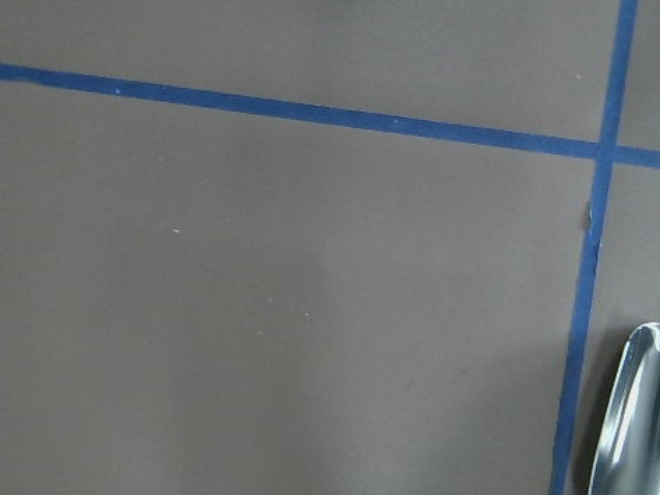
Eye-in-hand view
Prompt: From where this photo was taken, how far away is point (236, 349)?
[A] 3.8 cm [B] 37.6 cm [C] 8.1 cm [D] 17.5 cm
Response: B

Prompt: how far point (236, 349) from point (507, 59)
[A] 60.4 cm [B] 37.3 cm [C] 23.0 cm
Response: C

Prompt: Tell me the distance from the viewpoint to point (507, 59).
[A] 37.3 cm [B] 17.2 cm
Response: A

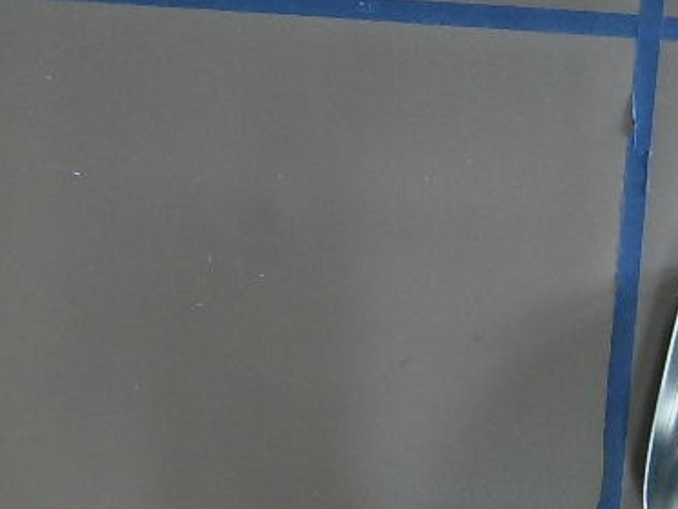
Prompt: From where this photo was taken, how far away is point (562, 269)?
[A] 35.3 cm [B] 62.7 cm
Response: A

Prompt: how far point (562, 269) from point (617, 382)
[A] 5.4 cm [B] 10.2 cm
Response: A

Prompt: Tell me the distance from the viewpoint to point (508, 197).
[A] 35.6 cm [B] 160.9 cm [C] 75.7 cm
Response: A

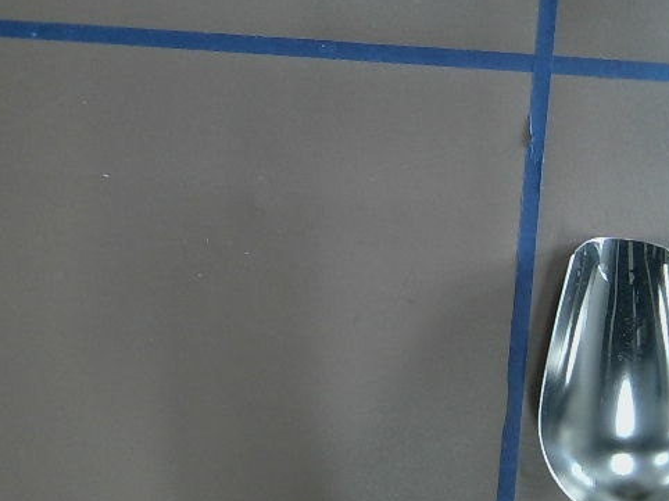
Prompt: From where this photo was taken, how far away is point (429, 222)?
[A] 35.9 cm [B] 56.5 cm [C] 88.8 cm
Response: A

Prompt: how far point (2, 106) from point (429, 222)
[A] 53.5 cm [B] 25.1 cm
Response: B

Prompt: Tell me the distance from the viewpoint to point (548, 436).
[A] 34.0 cm [B] 49.6 cm
Response: A

